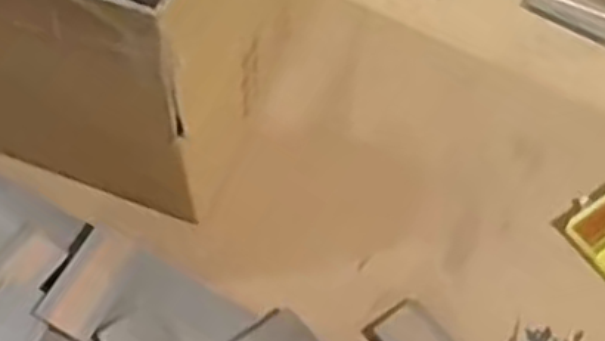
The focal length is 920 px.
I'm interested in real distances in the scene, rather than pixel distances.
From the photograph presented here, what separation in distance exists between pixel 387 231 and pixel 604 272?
0.527ft

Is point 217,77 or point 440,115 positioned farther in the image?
point 440,115

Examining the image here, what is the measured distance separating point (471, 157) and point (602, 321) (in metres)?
0.16

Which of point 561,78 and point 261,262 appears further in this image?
point 561,78

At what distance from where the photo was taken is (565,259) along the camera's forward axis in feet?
2.20

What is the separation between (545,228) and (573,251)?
2.7cm

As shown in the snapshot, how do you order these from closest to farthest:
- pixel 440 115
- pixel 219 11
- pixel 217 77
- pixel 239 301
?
pixel 219 11 → pixel 217 77 → pixel 239 301 → pixel 440 115

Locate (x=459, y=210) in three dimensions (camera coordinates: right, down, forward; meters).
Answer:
(0.119, 0.030, 0.693)

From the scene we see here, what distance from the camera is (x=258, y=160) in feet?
2.31

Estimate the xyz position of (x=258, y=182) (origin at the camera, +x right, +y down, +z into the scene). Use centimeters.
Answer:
(-3.2, 0.9, 69.7)

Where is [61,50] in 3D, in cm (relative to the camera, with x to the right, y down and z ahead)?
(-13.8, -6.9, 53.8)

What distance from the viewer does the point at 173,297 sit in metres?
0.65

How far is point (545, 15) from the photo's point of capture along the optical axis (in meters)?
0.78

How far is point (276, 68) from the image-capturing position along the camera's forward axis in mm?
732

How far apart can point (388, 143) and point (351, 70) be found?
7.2 centimetres

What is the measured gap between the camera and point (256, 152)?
2.313 ft

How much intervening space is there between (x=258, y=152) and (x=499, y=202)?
18.6 cm

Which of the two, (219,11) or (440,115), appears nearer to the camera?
(219,11)

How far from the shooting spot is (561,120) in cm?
72.6

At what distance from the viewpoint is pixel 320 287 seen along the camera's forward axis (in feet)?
2.18

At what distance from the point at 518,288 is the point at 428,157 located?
12.4cm

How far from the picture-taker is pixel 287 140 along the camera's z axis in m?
0.71

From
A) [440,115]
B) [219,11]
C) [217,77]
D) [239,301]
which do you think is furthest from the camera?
[440,115]
